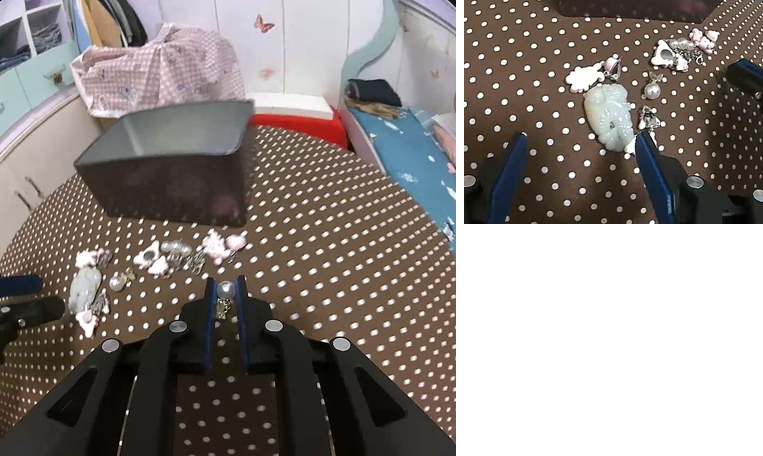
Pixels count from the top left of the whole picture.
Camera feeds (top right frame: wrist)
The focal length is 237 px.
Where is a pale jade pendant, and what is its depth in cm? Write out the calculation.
Pixel: (609, 119)
Edge pixels: (602, 84), (617, 151)
Apparent size = √((617 - 602)² + (151 - 84)²) = 69 px
Physical size ≈ 4.4 cm
Depth = focal length × physical size / apparent size = 237 × 4.4 / 69 = 15.1 cm
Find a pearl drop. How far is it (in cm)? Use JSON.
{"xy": [653, 90], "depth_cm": 15.9}
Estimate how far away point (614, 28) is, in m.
0.18
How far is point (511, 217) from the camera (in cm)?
11.5
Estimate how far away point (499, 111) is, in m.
0.14
